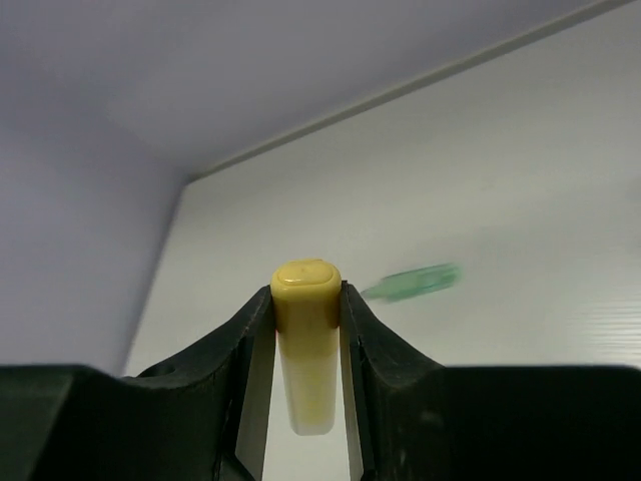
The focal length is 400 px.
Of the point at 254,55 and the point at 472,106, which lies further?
the point at 254,55

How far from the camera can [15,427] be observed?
31 mm

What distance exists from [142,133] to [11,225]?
0.302 m

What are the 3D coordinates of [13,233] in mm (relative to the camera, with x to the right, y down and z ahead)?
(-495, -15, 627)

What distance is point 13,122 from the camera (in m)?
0.645

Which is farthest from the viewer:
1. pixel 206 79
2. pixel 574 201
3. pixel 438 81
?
pixel 206 79

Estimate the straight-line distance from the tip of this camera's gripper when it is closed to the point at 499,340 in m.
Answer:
0.270

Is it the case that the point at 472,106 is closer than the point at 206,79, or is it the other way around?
the point at 472,106

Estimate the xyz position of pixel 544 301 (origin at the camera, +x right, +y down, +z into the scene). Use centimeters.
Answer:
(19.4, 5.0, 34.3)

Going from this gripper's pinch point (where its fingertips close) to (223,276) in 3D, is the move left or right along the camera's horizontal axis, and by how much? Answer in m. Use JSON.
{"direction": "left", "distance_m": 0.159}

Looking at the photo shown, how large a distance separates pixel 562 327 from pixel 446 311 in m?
0.103

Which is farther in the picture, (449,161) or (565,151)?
(449,161)

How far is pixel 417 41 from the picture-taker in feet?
1.760

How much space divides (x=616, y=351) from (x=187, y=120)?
750 mm

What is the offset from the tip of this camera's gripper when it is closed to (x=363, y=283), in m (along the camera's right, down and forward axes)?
(0.054, 0.028, 0.326)

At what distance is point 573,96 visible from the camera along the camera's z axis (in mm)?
408

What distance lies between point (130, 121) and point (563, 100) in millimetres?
747

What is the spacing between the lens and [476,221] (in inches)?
16.40

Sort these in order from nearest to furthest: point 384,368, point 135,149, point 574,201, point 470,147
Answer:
point 384,368
point 574,201
point 470,147
point 135,149

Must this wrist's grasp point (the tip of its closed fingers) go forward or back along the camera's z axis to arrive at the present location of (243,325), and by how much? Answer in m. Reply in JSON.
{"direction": "back", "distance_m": 0.047}

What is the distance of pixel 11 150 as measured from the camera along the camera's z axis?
2.093 ft

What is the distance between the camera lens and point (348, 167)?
583 millimetres

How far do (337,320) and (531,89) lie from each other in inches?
17.00

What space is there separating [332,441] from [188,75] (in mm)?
596

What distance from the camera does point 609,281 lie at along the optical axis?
1.049ft

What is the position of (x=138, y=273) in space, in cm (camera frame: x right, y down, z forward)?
(-36.3, 5.9, 77.9)

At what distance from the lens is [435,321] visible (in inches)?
15.69
